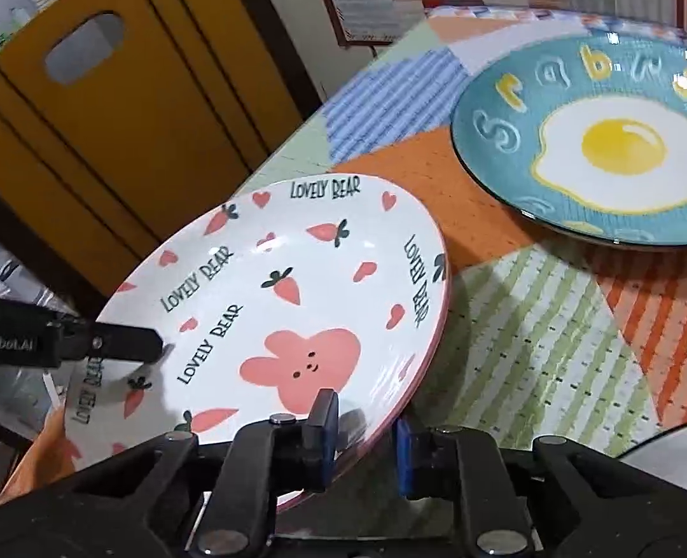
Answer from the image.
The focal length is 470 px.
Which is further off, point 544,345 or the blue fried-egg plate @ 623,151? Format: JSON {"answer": "blue fried-egg plate @ 623,151"}
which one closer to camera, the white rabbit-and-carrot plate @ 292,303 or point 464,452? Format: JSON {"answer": "point 464,452"}
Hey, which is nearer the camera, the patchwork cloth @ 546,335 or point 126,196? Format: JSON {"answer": "patchwork cloth @ 546,335"}
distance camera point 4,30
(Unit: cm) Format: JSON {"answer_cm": 76.5}
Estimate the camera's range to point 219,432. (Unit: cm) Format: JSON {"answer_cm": 17.7}
